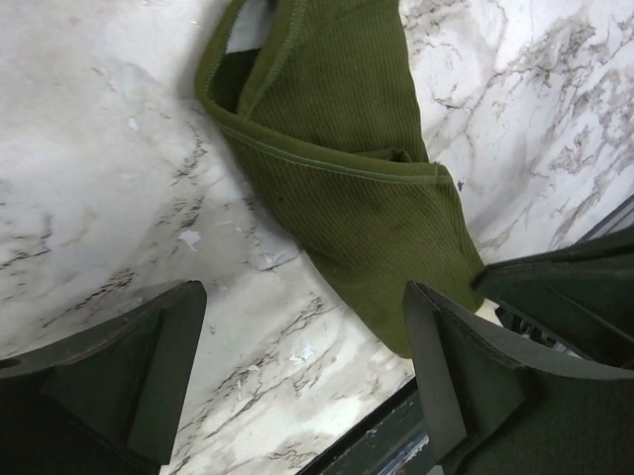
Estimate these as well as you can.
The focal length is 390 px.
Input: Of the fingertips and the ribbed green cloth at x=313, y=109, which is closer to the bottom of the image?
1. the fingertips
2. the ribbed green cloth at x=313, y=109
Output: 1
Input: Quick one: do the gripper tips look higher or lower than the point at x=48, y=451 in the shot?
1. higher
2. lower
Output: 1
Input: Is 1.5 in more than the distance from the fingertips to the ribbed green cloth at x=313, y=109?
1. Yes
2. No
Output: 2
